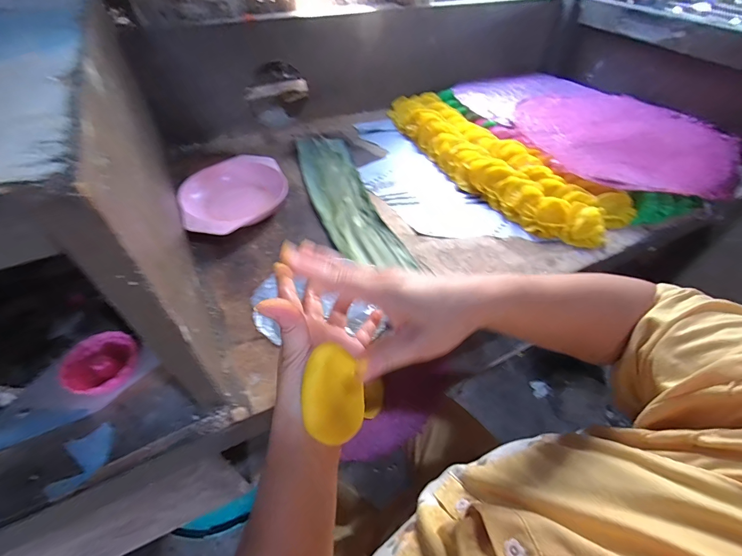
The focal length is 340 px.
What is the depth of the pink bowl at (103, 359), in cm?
33.6
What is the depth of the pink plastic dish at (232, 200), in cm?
51.0
